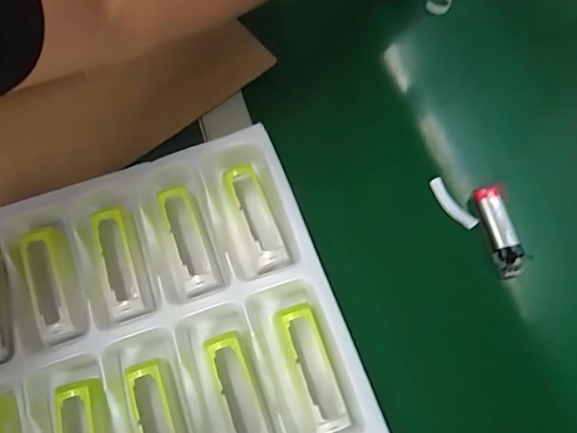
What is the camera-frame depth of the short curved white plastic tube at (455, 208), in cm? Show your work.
Edge pixels: (430, 180), (474, 229)
Actual size across the view: about 5.0 cm
Apparent size = sqrt((474 - 430)^2 + (229 - 180)^2) = 66 px
Focal length: about 460 px
Distance = focal length * actual size / apparent size = 460 * 5.0 / 66 = 34.8 cm
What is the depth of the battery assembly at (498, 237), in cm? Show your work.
Edge pixels: (484, 187), (516, 275)
Actual size across the view: about 7.0 cm
Apparent size = sqrt((516 - 484)^2 + (275 - 187)^2) = 94 px
Distance = focal length * actual size / apparent size = 460 * 7.0 / 94 = 34.3 cm
